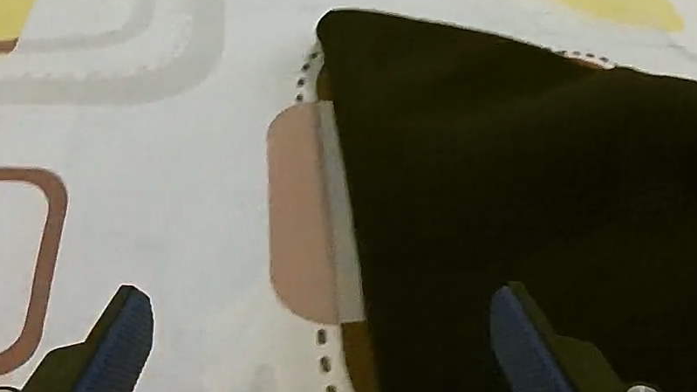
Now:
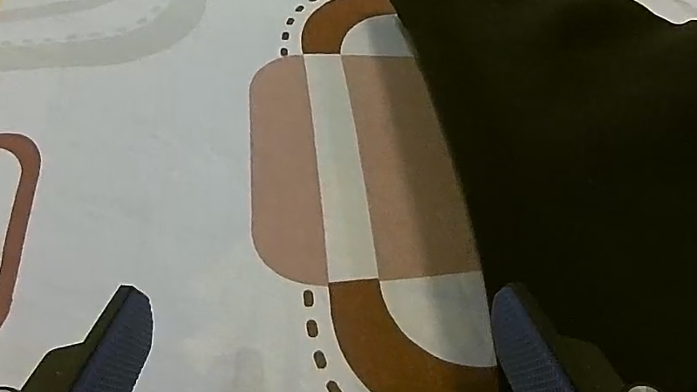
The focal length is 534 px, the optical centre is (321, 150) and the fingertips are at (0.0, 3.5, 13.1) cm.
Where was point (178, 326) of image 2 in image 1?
[199, 357]
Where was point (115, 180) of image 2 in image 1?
[139, 219]
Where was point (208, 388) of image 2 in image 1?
out of view
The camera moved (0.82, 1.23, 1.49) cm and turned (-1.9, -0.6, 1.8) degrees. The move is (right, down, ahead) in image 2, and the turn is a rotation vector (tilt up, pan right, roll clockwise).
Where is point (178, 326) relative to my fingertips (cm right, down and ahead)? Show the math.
Same point in image 1: (199, 357)
Lens distortion: noticeable, but triangulation still works here
With the camera's turn undone = (199, 357) rotated by (1.9, 0.6, -1.8) degrees = (213, 340)
Shift in x = 213 - 178 = 35 px
Pixels from centre = 213 - 321 = -108 px
Depth = (focal length * move right - pixels from centre * move ahead) / shift = (534 * 0.82 - (-108) * 1.49) / 35 = (437.88 - (-160.92)) / 35 = 598.8 / 35 = 17.1 cm
Right of the camera: about -4.9 cm
Down from the camera: about 6.0 cm
Offset = (right, down, depth) - fingertips = (-4.9, 6.0, 17.1) - (0.0, 3.5, 13.1) = (-4.9, 2.5, 4.0) cm
Between the fingers? no
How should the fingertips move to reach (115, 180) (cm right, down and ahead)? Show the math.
Same point in image 1: (139, 219)
Lens distortion: small
With the camera's turn undone = (139, 219) rotated by (1.9, 0.6, -1.8) degrees = (148, 206)
Shift in x = 148 - 115 = 33 px
Pixels from centre = 148 - 321 = -173 px
Depth = (focal length * move right - pixels from centre * move ahead) / shift = (534 * 0.82 - (-173) * 1.49) / 33 = (437.88 - (-257.77)) / 33 = 695.65 / 33 = 21.1 cm
Right of the camera: about -8.6 cm
Down from the camera: about 1.2 cm
Offset = (right, down, depth) - fingertips = (-8.6, 1.2, 21.1) - (0.0, 3.5, 13.1) = (-8.6, -2.3, 8.0) cm
Between the fingers? no
